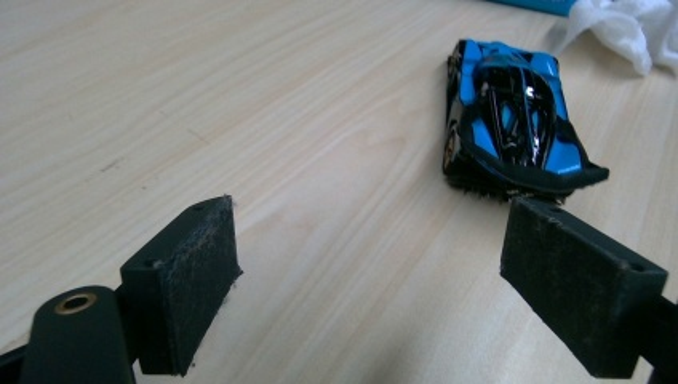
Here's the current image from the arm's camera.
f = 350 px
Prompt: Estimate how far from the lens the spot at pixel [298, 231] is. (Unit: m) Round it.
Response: The spot at pixel [298, 231] sits about 0.17 metres away.

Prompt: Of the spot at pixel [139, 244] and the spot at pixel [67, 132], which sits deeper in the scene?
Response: The spot at pixel [67, 132] sits farther back.

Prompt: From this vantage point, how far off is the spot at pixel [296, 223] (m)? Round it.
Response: Roughly 0.17 metres from the viewpoint.

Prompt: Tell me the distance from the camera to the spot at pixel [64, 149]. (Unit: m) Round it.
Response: I'd estimate 0.19 metres.

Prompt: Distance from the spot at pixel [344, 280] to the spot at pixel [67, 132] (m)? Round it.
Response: It's about 0.18 metres.

